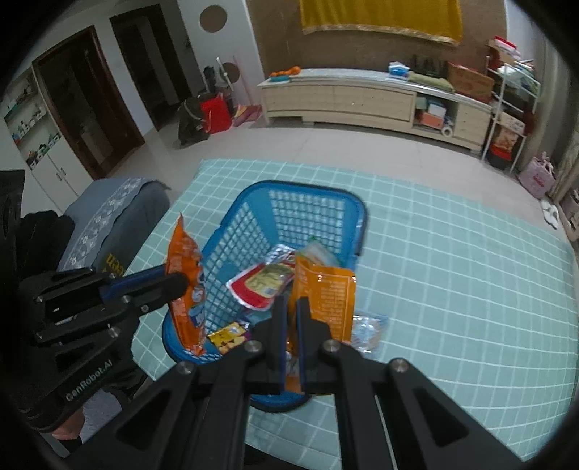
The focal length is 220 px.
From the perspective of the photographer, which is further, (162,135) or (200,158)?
(162,135)

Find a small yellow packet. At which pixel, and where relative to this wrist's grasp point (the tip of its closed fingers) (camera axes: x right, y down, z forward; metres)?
(226,334), offset (-0.084, 0.078, 0.134)

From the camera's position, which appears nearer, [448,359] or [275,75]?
[448,359]

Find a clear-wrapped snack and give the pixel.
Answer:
(367, 331)

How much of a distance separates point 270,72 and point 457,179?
1685mm

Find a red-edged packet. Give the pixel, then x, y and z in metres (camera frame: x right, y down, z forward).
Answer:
(259, 285), at (-0.044, 0.055, 0.302)

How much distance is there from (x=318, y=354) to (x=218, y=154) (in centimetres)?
169.4

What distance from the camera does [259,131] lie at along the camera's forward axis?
1.58 meters

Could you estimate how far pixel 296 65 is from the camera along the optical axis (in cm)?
136.8

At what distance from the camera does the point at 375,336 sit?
0.26 metres

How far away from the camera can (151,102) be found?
259.1 centimetres

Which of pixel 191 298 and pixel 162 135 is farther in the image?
pixel 162 135

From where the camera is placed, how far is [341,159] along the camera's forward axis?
120.6 cm

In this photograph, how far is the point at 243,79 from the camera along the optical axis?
61.55 inches

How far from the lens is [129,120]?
186.6 cm

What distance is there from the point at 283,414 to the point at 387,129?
1.64 meters

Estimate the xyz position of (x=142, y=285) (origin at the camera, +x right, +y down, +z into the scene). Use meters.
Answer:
(-0.080, 0.021, 0.098)

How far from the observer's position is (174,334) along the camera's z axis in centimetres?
20.2

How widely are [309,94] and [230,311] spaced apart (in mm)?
1519

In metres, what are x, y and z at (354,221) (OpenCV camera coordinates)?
(0.080, -0.031, 0.271)

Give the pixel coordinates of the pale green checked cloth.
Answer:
[452, 289]
